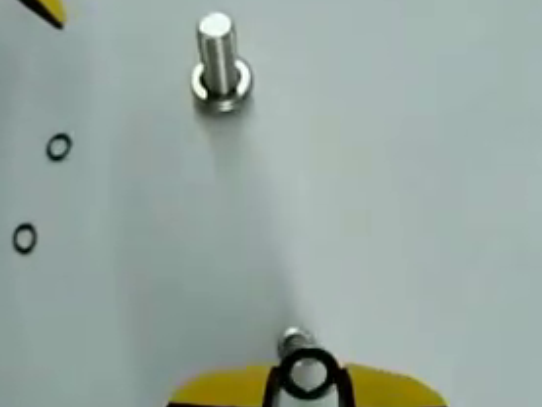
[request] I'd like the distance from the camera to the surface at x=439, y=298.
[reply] 21.7 cm
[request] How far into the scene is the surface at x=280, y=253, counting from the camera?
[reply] 22.1 cm
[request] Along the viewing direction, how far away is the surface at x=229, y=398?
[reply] 8.4 cm
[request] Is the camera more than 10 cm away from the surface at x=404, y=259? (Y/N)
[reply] Y
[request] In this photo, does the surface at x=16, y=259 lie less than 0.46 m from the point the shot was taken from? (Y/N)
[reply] Y
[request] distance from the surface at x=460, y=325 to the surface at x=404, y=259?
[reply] 5.2 cm
